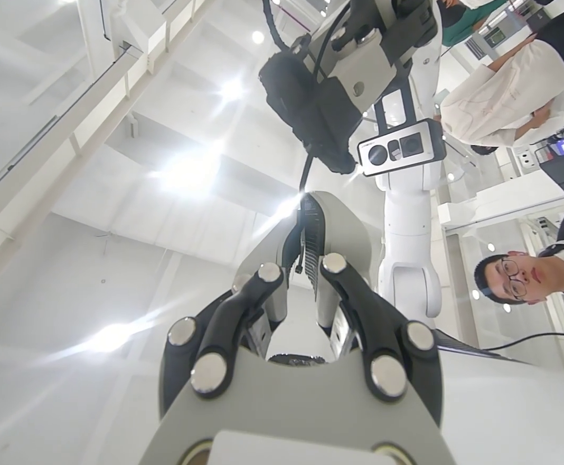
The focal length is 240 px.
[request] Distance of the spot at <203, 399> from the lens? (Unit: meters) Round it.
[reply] 0.06 m.
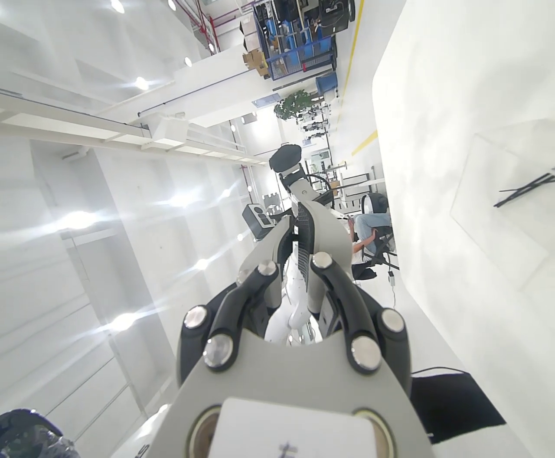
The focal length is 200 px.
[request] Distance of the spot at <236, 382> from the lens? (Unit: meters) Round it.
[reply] 0.05 m.
